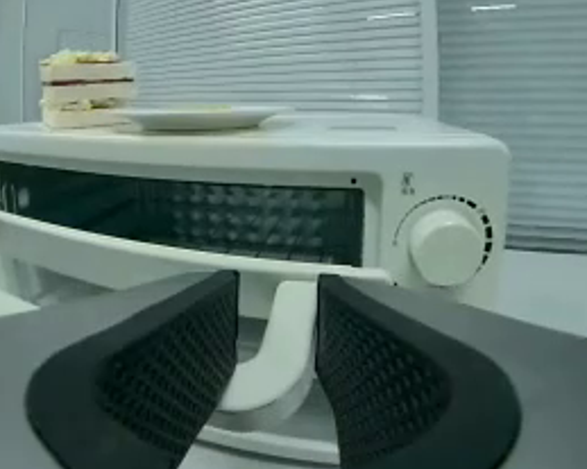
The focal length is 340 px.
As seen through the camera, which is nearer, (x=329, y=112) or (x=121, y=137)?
(x=121, y=137)

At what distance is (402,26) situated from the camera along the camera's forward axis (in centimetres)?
57.9

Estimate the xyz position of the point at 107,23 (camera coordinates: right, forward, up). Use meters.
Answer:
(-0.714, 0.997, 0.743)

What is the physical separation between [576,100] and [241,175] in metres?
0.66

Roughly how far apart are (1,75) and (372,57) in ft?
8.23

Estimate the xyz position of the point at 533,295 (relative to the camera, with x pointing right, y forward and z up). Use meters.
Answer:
(0.357, 0.485, -0.114)

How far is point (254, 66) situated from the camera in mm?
772

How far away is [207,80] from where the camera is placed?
0.86 metres

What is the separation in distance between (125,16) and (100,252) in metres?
1.21

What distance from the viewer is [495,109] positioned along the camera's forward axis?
57.2 centimetres

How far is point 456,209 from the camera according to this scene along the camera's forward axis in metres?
0.17

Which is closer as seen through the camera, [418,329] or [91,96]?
[418,329]

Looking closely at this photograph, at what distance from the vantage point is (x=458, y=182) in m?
0.17

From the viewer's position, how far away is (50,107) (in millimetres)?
241

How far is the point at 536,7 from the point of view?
0.46m

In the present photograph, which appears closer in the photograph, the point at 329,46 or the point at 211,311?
the point at 211,311

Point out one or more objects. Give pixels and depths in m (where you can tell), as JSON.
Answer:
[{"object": "white curved bar handle", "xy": [273, 370]}, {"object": "round white control knob", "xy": [445, 245], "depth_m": 0.172}]

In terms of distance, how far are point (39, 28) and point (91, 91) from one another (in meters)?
1.78
